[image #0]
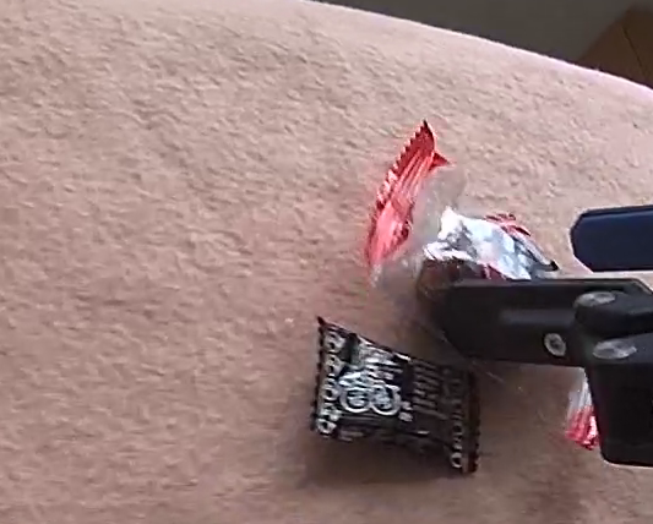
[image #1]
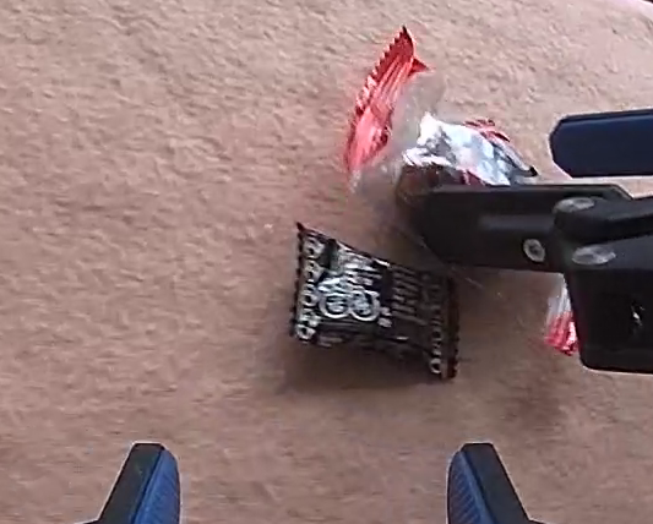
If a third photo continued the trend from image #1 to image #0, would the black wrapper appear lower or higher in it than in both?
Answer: lower
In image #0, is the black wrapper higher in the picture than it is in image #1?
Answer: no
